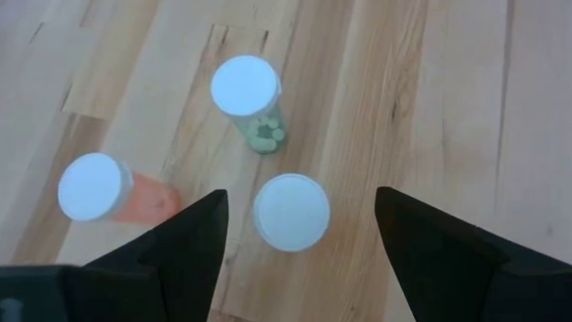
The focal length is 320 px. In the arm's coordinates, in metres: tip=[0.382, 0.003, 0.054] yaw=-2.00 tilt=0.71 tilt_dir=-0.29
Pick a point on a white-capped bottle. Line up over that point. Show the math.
White-capped bottle: at (291, 212)
Where the gripper would land: (299, 202)
Error right in the image ~ -0.003 m
Error up in the image ~ -0.003 m
Image right, in the arm's axes = (cos(yaw), sin(yaw)) = (cos(-2.00), sin(-2.00)) = (-0.416, -0.909)
Image up, in the arm's axes = (-sin(yaw), cos(yaw)) = (0.909, -0.416)
Move = error right * image right + error up * image up = -0.003 * (-0.416, -0.909) + (-0.003) * (0.909, -0.416) = (-0.001, 0.004) m
New position = tip + move = (0.382, 0.003) + (-0.001, 0.004) = (0.381, 0.007) m
Length of the move = sqrt((-0.001)**2 + 0.004**2) = 0.004 m
Already lined up (within 0.02 m)? 0.004 < 0.02, so yes
